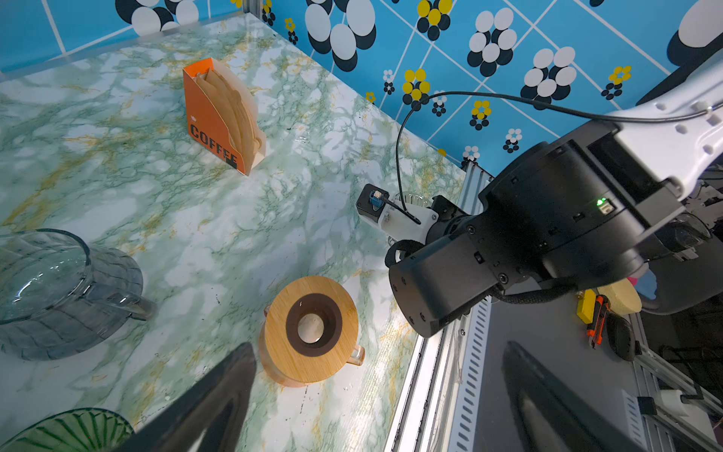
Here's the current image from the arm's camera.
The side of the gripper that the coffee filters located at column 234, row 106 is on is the left.
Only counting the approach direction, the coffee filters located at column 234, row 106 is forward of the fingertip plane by 14 in.
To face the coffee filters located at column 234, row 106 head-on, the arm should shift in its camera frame up.
